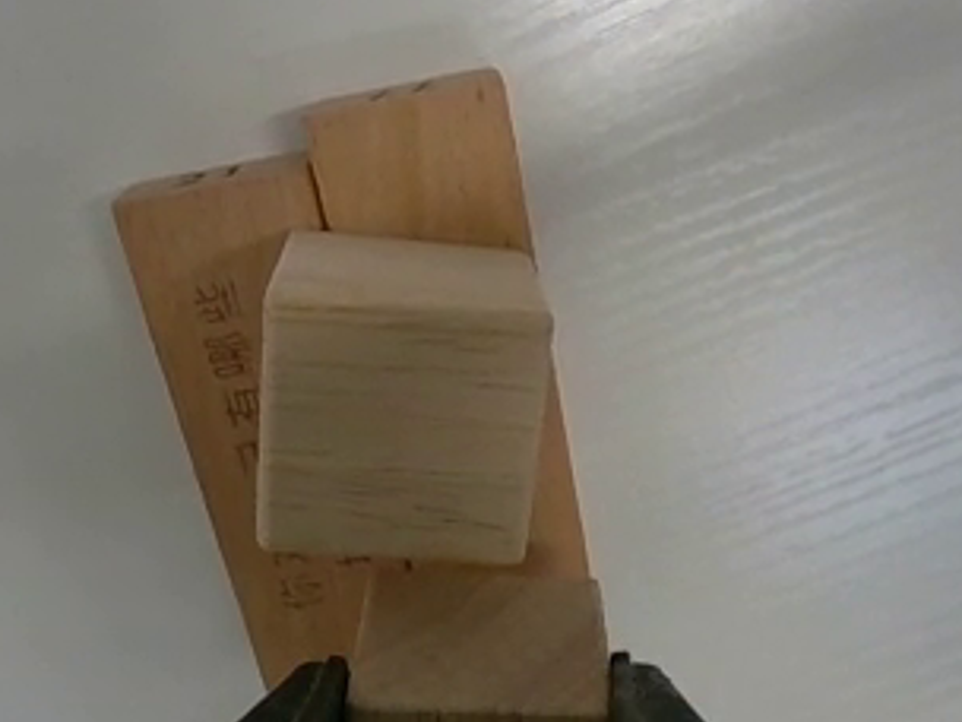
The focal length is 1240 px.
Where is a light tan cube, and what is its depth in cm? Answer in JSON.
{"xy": [406, 349], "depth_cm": 12.8}
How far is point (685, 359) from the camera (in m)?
0.175
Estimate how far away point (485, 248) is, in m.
0.152
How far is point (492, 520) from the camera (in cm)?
13.7
